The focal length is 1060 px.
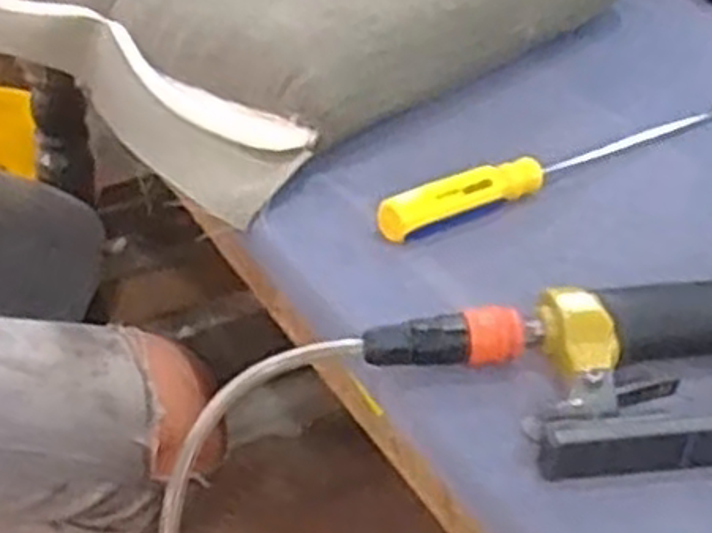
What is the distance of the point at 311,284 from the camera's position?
58.9 centimetres

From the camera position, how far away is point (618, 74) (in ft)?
2.806

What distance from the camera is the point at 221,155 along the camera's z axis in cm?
68.2

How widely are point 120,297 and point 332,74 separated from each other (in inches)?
38.51

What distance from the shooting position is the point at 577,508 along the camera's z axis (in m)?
0.469

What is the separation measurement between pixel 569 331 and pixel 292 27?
311 mm

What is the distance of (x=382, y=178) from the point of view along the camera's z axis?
680mm

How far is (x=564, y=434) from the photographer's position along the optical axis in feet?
1.538

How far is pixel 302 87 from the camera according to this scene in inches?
26.91

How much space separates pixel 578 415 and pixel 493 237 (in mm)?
161

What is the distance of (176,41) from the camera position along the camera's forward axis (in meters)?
0.750

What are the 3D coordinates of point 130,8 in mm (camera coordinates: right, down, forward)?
(-171, -193, 784)

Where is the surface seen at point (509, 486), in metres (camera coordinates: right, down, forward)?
(0.066, 0.097, 0.478)

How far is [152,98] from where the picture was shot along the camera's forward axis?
732mm

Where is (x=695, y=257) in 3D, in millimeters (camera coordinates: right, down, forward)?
(192, -5, 635)

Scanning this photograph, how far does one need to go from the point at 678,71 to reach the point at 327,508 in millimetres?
833
